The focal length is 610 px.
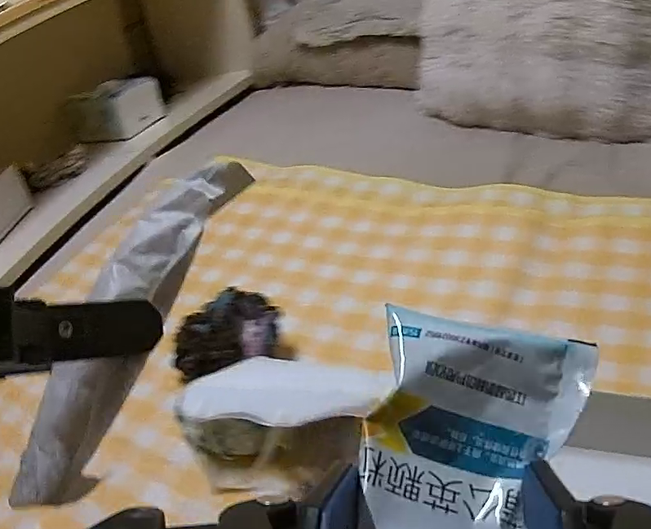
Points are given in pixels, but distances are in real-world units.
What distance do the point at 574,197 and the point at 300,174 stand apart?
33.8 centimetres

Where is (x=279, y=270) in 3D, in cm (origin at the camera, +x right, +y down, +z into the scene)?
(-4.7, 0.5, 61.4)

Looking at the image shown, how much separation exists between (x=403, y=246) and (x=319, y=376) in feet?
0.701

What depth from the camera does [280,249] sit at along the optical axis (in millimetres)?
645

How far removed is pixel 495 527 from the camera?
11.6 centimetres

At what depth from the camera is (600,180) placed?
61.4 centimetres

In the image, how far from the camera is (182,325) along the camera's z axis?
48.9 cm

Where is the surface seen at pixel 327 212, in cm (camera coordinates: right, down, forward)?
(0.2, -5.8, 68.3)

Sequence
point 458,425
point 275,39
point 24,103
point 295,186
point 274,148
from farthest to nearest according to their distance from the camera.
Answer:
point 275,39 > point 24,103 > point 274,148 > point 295,186 > point 458,425

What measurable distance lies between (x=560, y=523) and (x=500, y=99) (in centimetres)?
73.0

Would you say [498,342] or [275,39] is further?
[275,39]

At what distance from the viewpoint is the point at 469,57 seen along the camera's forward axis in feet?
2.518

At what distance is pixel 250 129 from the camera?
93.8 cm

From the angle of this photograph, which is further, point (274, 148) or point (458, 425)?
point (274, 148)

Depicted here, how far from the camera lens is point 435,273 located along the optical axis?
21.86 inches

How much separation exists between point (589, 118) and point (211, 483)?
59.0 centimetres

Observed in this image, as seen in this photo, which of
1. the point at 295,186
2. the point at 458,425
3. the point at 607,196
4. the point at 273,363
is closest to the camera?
the point at 458,425

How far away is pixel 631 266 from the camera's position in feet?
1.583

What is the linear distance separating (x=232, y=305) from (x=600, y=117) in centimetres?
49.1

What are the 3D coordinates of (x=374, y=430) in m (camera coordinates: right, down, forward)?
(0.011, 0.037, 0.133)

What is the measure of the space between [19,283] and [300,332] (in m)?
0.417

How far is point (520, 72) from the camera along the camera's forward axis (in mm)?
717

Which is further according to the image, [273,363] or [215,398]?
[273,363]
